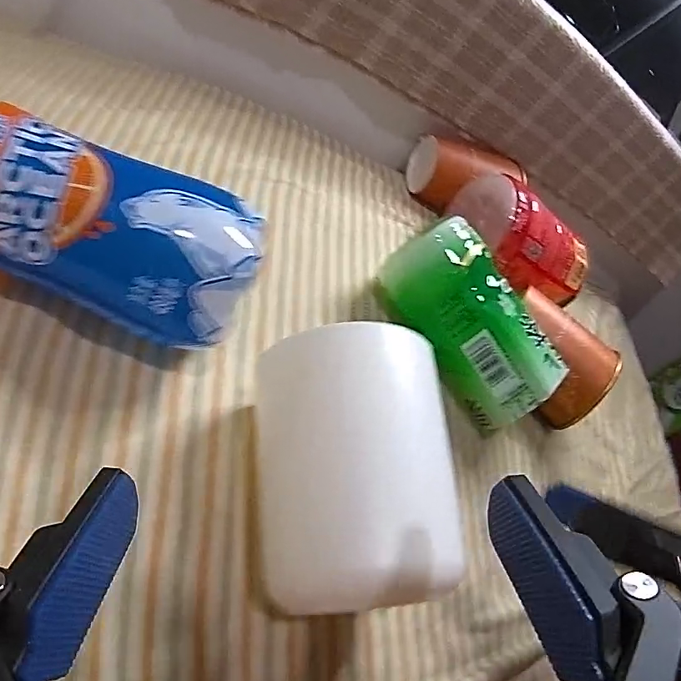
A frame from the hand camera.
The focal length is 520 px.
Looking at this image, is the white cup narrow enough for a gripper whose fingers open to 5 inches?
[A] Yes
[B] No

A

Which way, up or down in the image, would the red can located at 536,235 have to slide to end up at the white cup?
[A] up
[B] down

B

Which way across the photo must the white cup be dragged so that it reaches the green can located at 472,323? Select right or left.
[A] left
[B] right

B

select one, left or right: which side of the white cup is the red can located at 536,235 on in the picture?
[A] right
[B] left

A

